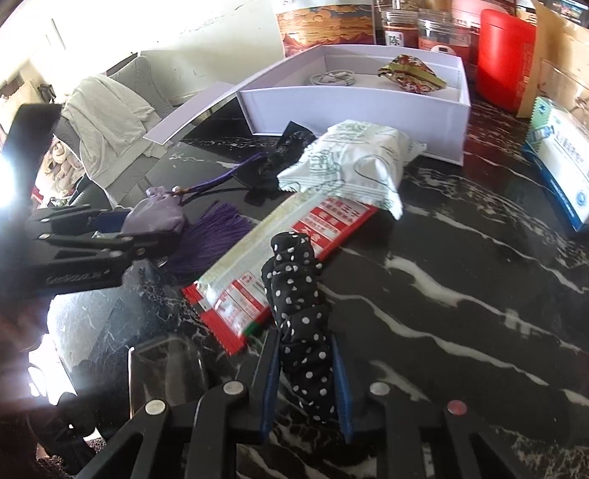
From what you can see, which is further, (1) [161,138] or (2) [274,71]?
(1) [161,138]

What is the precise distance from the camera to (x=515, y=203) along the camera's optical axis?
6.18 inches

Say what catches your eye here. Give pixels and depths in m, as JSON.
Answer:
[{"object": "long red-and-white snack packet", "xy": [242, 302], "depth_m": 0.147}]

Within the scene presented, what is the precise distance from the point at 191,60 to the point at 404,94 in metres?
0.94

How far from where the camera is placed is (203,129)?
1.150 feet

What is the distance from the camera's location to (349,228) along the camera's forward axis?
0.551 feet

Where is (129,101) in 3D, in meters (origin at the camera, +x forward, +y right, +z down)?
(0.716, -0.606, -0.529)

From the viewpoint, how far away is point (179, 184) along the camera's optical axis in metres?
0.27

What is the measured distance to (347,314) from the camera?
0.459 ft

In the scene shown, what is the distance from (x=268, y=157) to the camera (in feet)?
0.74

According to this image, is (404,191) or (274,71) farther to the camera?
(274,71)

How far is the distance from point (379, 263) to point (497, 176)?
153 mm

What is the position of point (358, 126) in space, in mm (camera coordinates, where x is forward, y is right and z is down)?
(182, 48, -88)

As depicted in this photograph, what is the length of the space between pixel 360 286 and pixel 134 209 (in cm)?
19.6

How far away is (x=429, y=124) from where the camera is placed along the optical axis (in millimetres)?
180

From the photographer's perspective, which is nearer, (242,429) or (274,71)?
(242,429)

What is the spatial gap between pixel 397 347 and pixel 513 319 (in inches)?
3.10

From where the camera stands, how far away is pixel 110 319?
0.585 ft
